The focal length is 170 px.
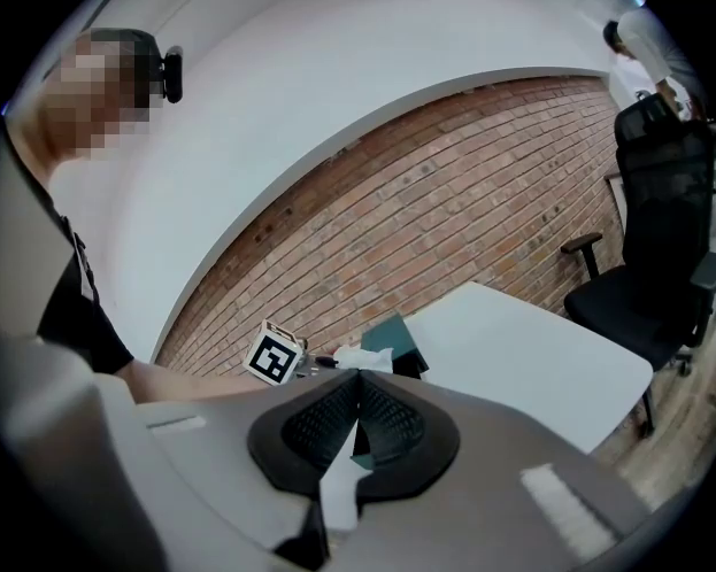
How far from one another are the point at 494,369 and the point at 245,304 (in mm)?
974

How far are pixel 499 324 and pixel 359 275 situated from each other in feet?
1.589

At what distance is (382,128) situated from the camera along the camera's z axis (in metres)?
0.537

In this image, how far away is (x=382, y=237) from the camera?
2.056 feet

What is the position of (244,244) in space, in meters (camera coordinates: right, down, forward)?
(-0.535, -0.197, 0.721)

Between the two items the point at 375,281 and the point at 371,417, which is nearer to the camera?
the point at 371,417

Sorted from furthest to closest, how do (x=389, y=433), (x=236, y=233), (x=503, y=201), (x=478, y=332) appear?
1. (x=236, y=233)
2. (x=503, y=201)
3. (x=478, y=332)
4. (x=389, y=433)

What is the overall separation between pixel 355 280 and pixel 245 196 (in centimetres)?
52.5

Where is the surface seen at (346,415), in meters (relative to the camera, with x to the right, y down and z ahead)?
(-0.007, 0.080, 0.093)

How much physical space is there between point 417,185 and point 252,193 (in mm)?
602

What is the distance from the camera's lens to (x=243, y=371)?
890 millimetres

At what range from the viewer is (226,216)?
555 mm

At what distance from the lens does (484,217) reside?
54.9 cm

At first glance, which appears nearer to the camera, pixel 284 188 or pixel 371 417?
pixel 371 417

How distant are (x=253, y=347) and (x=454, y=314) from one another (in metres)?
0.517

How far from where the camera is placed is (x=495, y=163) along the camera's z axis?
1.618 ft

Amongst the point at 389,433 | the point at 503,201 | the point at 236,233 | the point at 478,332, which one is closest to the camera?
the point at 389,433

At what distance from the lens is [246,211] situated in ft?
1.835

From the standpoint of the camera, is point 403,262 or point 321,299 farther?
point 321,299

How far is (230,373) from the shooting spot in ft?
3.021

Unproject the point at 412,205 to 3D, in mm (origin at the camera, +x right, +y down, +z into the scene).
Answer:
(198, -298, 587)

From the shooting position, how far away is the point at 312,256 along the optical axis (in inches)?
26.85

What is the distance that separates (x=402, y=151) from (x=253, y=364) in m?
0.775
